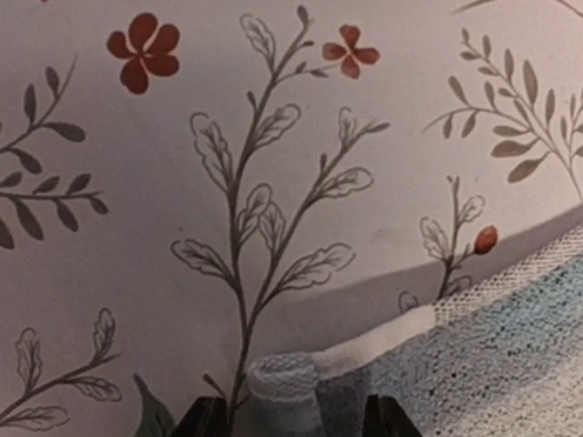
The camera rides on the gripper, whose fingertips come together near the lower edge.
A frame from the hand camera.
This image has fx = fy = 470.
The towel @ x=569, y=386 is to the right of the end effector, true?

Yes

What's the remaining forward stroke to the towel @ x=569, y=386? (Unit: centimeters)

Roughly 1.2cm ahead of the tips.

